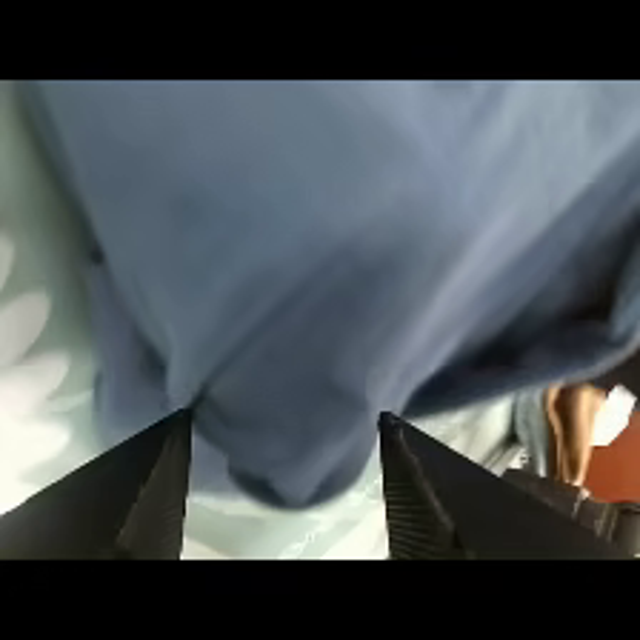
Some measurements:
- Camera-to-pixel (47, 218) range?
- 18.7 cm or so.
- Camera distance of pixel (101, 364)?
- 20.9 cm from the camera.
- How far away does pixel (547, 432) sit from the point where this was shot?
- Estimated at 68.1 cm.
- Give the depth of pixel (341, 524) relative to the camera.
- Approximately 37.4 cm.
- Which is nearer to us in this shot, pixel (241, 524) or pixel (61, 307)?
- That's pixel (61, 307).
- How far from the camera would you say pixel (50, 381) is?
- Maybe 19.6 cm.
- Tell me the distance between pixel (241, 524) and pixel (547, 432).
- About 47.5 cm.
